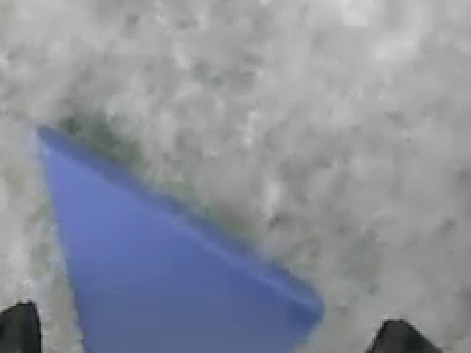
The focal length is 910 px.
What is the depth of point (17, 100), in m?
0.123
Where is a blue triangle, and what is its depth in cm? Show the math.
Location: (167, 317)
Opposite edges: (82, 329), (302, 281)
Span in pixels = √((302 - 82)² + (329 - 281)²) = 225 px
Real span ≈ 3.1 cm
Depth = focal length × real span / span in pixels = 910 × 3.1 / 225 = 12.5 cm
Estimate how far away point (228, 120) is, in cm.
12.5
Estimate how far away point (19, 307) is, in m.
0.124
